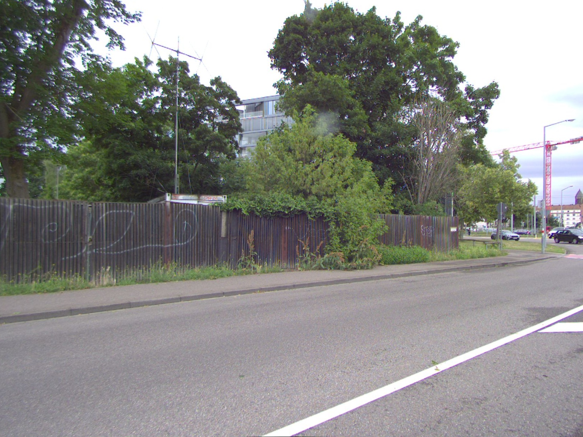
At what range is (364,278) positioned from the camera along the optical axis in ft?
34.6

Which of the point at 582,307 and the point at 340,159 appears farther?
the point at 340,159

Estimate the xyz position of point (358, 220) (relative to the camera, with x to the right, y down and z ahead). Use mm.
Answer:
(2577, 77, 13730)

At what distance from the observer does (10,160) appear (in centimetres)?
1497

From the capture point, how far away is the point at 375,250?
45.4 feet

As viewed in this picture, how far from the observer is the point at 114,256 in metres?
9.03

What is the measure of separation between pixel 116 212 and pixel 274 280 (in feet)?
14.4

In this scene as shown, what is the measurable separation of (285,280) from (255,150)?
314 inches

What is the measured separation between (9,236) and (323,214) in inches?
364

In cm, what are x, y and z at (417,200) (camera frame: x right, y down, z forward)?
(667, -90, 1902)

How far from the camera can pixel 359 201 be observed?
1386 centimetres

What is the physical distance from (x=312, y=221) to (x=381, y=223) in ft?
8.75

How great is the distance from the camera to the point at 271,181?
17480mm

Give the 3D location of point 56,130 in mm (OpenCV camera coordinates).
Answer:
(-8532, -3064, 12961)

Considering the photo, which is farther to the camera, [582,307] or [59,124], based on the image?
[59,124]

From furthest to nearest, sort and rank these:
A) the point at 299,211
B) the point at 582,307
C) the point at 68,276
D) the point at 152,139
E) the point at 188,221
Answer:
the point at 152,139 > the point at 299,211 > the point at 188,221 > the point at 68,276 > the point at 582,307

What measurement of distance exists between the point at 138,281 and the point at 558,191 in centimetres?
9214

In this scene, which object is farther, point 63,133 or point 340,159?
point 340,159

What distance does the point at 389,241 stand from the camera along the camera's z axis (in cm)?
1579

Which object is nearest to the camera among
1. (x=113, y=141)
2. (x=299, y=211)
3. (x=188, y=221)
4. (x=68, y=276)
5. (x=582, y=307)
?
(x=582, y=307)

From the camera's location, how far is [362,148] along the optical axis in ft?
67.6

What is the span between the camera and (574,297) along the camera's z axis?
7752 mm

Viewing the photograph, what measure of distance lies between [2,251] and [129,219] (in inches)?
105
